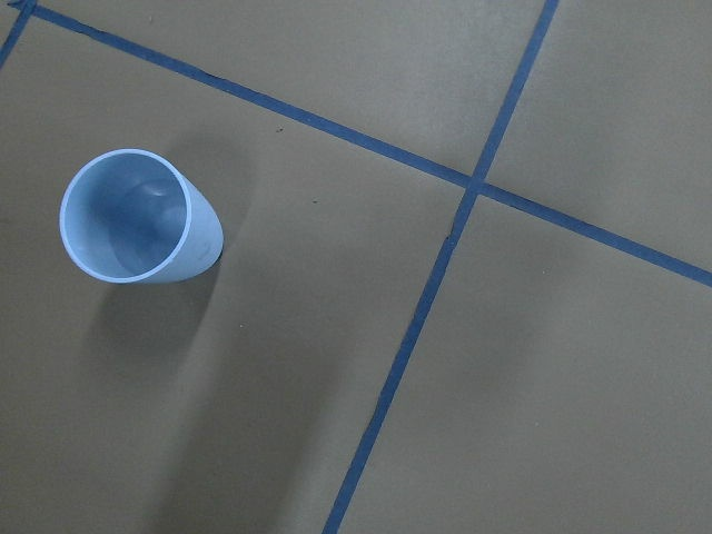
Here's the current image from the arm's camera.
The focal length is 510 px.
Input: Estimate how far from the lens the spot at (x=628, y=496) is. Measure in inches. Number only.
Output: 14.6
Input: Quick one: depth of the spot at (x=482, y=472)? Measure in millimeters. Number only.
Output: 377
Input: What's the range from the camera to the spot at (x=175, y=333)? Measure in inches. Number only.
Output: 15.6
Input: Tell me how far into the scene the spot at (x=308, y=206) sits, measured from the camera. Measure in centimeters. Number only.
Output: 40.2
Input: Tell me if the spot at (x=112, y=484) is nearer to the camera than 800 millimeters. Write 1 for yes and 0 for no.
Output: 1
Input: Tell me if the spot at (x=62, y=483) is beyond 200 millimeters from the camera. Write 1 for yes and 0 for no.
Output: 1
